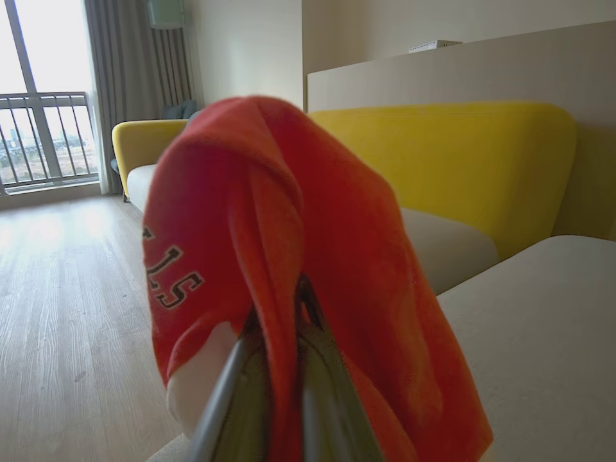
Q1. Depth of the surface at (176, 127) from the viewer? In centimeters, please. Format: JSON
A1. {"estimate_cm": 243.5}

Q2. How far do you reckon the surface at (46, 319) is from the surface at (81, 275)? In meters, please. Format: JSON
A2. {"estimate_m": 0.346}

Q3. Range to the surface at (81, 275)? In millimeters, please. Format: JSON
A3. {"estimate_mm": 1389}

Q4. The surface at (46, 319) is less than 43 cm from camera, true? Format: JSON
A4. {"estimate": false}

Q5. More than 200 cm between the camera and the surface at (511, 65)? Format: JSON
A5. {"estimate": false}

